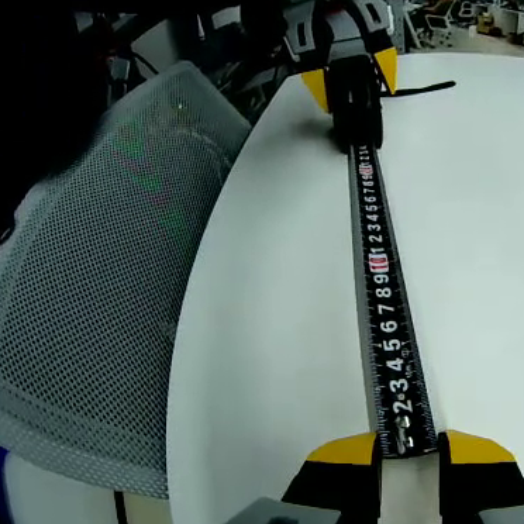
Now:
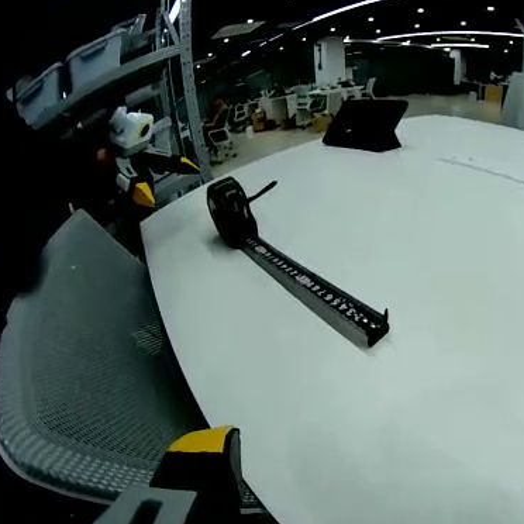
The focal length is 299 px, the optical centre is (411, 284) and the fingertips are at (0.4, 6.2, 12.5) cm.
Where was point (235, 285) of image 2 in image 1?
[317, 199]
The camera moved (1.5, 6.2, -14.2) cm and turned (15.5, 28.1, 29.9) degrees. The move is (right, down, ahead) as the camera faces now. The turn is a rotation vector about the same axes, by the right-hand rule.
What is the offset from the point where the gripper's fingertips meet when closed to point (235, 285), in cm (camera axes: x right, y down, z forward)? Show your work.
In image 1: (317, 199)
Lens distortion: significant, but it mostly cancels in the depth
With the camera's turn undone = (317, 199) rotated by (-15.5, -28.1, -29.9) degrees = (95, 390)
Shift in x = 95 - 235 = -140 px
Pixels from centre = 95 - 411 = -316 px
Depth = (focal length * move right - pixels from centre * move ahead) / shift = (299 * 1.5 - (-316) * (-14.2)) / (-140) = (448.5 - 4487.2) / (-140) = -4038.7 / (-140) = 28.8 cm
Right of the camera ~ -19.2 cm
Down from the camera ~ 0.1 cm
Offset = (right, down, depth) - fingertips = (-19.2, 0.1, 28.8) - (0.4, 6.2, 12.5) = (-19.6, -6.1, 16.3) cm
Between the fingers? no
